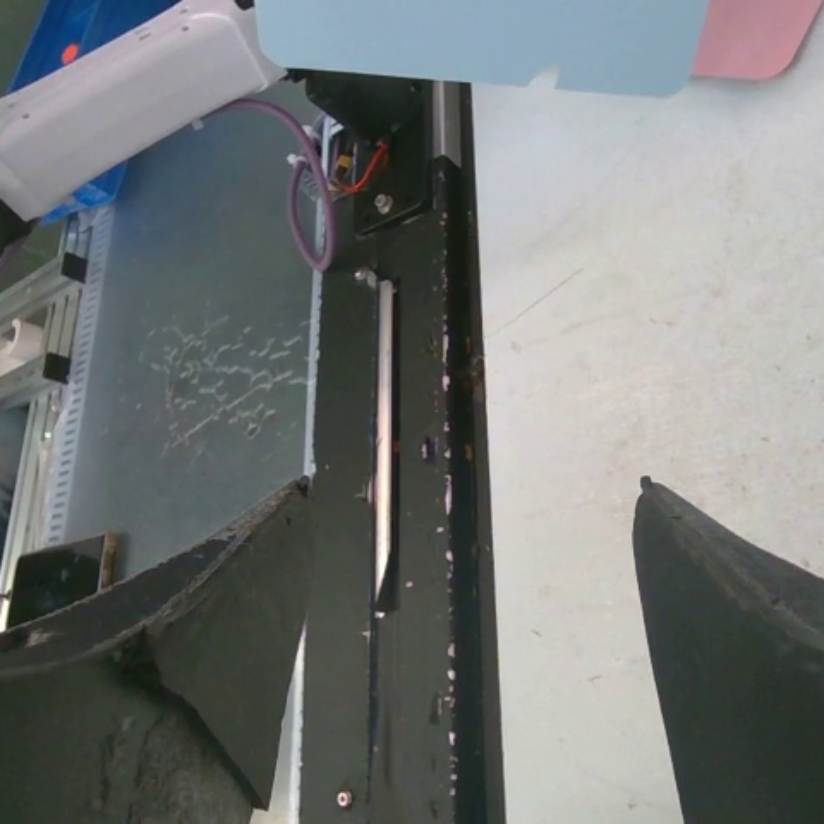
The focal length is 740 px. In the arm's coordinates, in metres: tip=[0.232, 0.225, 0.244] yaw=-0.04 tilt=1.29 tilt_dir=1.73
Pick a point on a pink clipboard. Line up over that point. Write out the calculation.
Pink clipboard: at (756, 33)
Going straight down, the gripper lands at: (768, 591)
Error right in the image ≈ 0.033 m
Error up in the image ≈ 0.303 m
Image right, in the arm's axes = (cos(yaw), sin(yaw)) = (cos(-0.04), sin(-0.04)) = (0.999, -0.040)
Image up, in the arm's axes = (-sin(yaw), cos(yaw)) = (0.040, 0.999)
Move = error right * image right + error up * image up = 0.033 * (0.999, -0.040) + 0.303 * (0.040, 0.999) = (0.045, 0.301) m
Goal = tip + move = (0.232, 0.225) + (0.045, 0.301) = (0.277, 0.526) m
Length of the move = sqrt(0.045^2 + 0.301^2) = 0.304 m
Lined up before the move (within 0.02 m)? 0.304 >= 0.02, so no
